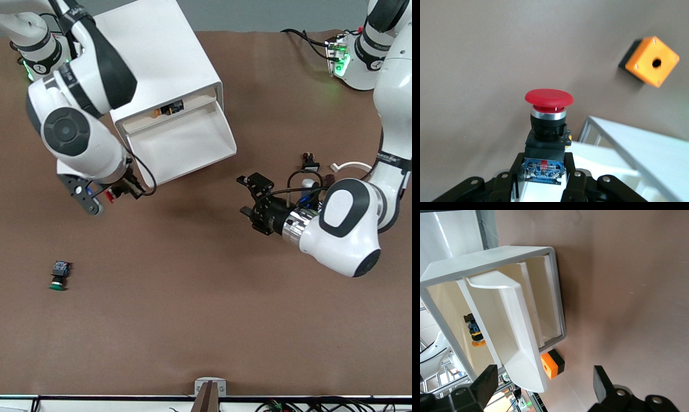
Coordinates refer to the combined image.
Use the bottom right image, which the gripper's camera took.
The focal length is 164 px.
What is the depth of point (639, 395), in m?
0.338
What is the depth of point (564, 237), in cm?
36.1
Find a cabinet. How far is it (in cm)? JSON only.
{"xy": [529, 323], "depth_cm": 26.7}
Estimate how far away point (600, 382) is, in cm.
12.4
